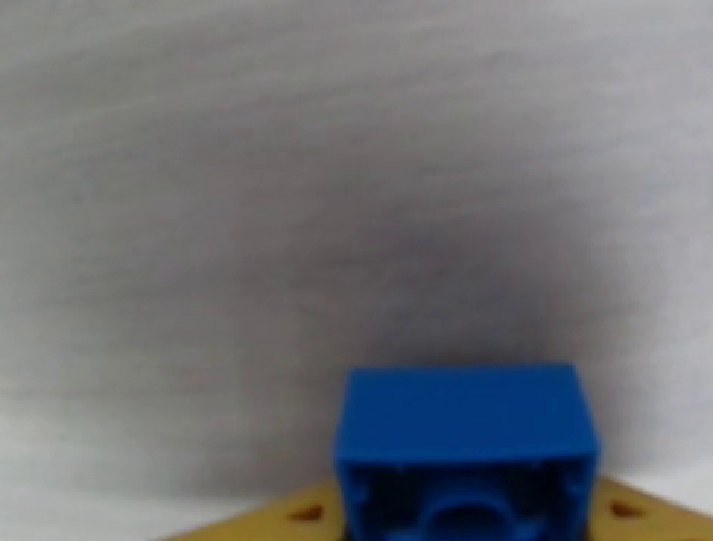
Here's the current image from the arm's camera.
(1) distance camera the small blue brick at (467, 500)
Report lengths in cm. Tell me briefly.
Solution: The depth is 7.3 cm.
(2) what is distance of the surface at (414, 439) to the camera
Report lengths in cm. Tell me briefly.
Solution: The surface at (414, 439) sits about 7.3 cm away.
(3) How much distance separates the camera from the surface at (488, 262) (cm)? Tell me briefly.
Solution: Looks like 8.4 cm.
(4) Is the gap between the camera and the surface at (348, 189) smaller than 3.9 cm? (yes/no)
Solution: no
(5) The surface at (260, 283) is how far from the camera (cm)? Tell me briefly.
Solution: About 8.8 cm.
